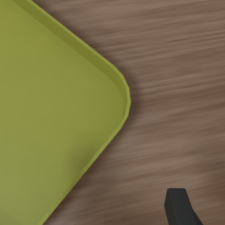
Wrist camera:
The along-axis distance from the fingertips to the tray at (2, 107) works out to 0.101m.
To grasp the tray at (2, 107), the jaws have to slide left.
